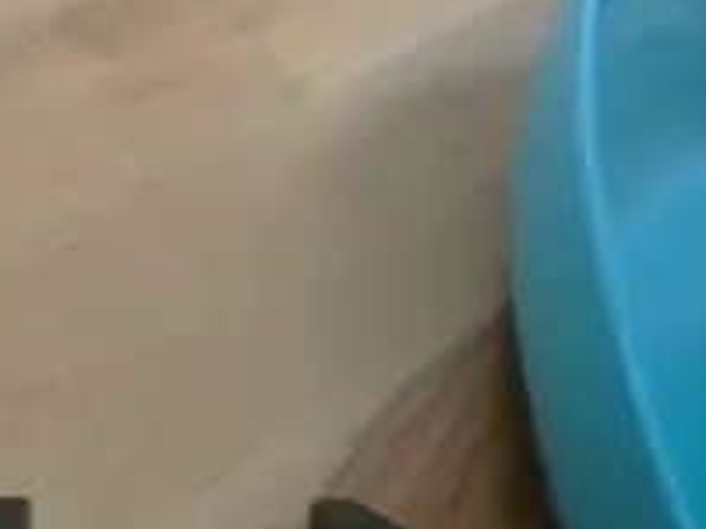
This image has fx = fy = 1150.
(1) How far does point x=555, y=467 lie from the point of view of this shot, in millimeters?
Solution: The camera is 153 millimeters from point x=555, y=467.
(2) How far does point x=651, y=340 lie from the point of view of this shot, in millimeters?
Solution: The camera is 209 millimeters from point x=651, y=340.
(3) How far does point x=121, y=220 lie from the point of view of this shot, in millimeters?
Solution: The camera is 149 millimeters from point x=121, y=220.
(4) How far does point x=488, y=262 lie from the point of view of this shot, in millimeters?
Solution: The camera is 199 millimeters from point x=488, y=262.
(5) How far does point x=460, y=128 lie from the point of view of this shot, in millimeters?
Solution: The camera is 212 millimeters from point x=460, y=128.
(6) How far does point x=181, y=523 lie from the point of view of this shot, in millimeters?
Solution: The camera is 134 millimeters from point x=181, y=523.
